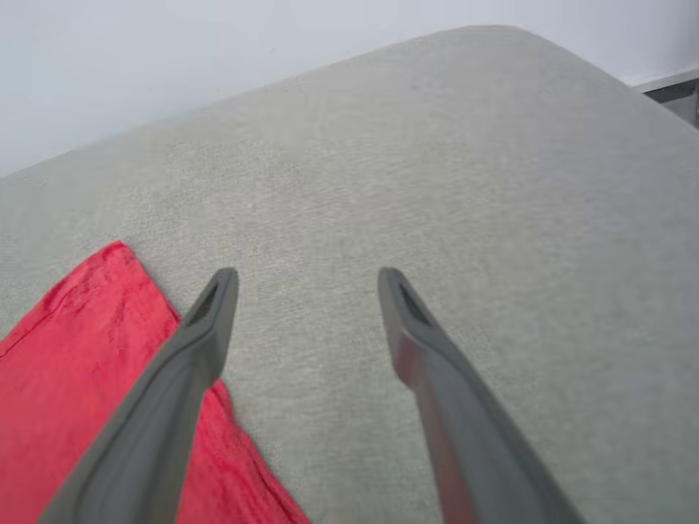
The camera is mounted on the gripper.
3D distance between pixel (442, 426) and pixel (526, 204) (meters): 0.197
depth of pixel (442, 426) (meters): 0.069
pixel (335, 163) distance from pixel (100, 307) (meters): 0.197
